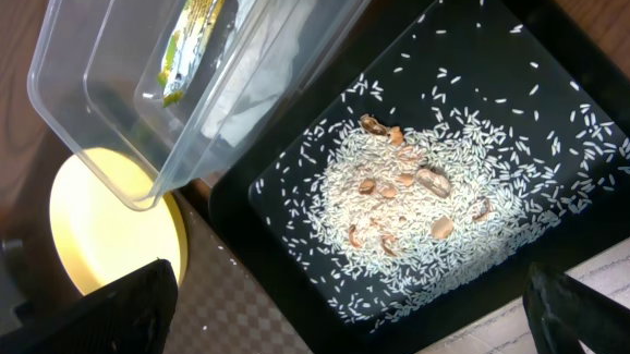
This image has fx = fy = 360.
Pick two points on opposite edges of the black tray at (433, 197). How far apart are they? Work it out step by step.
Physical size ≈ 28.2 cm
Edges: (297, 329), (593, 45)
Size in pixels = √((593 - 297)² + (329 - 45)²) = 410 px
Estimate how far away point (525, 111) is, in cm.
22.6
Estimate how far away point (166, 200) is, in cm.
33.1
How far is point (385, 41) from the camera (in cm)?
24.7
